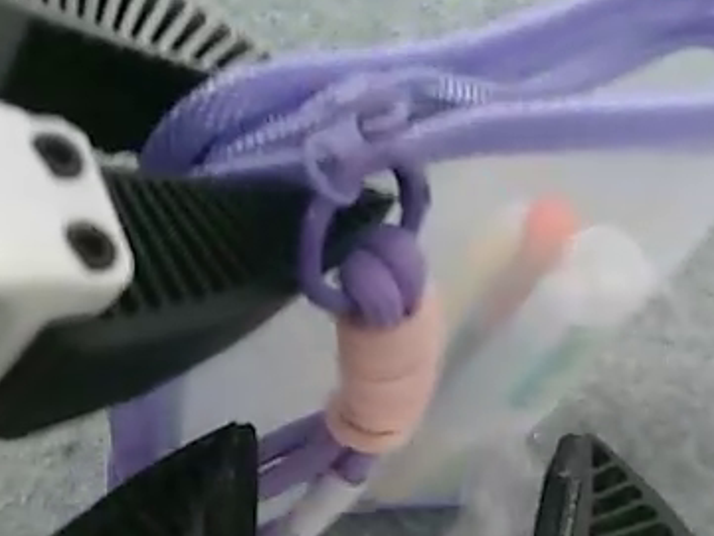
Compare the depth of point (178, 137) and point (101, 535); which is closer to the camera?
Answer:
point (101, 535)
What depth does the camera see point (388, 34) at? (in inches) Roughly is fine.
Answer:
17
For this image, is point (309, 196) less than 9in away from the camera?
Answer:
Yes
Is point (250, 297) more remote from the camera than point (683, 319)?
Answer:
No
Could you estimate how far point (487, 499) is from the camera? (in inches) Roughly is fine.
Answer:
13
